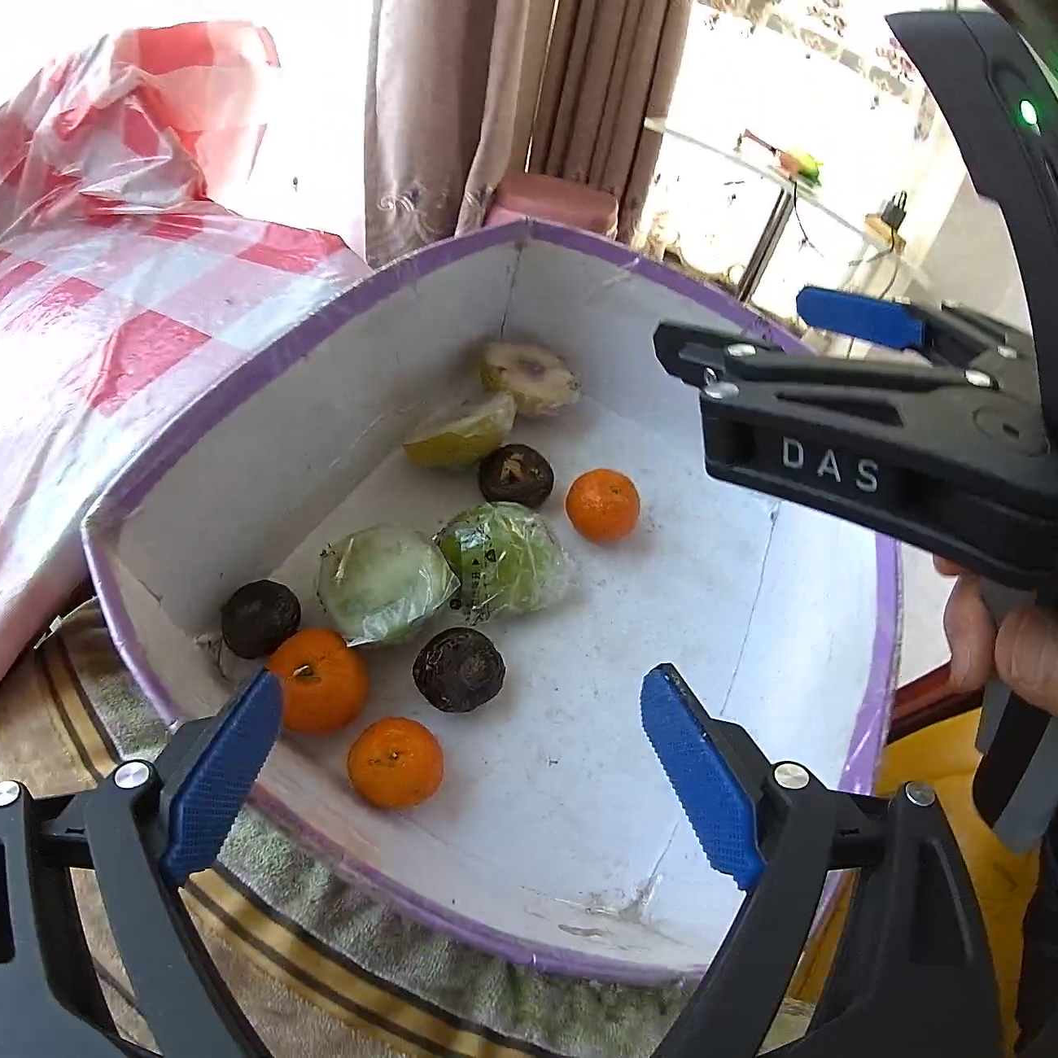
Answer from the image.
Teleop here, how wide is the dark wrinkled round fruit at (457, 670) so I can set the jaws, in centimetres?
Approx. 3.7 cm.
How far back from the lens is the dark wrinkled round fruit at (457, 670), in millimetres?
Approx. 205 mm.
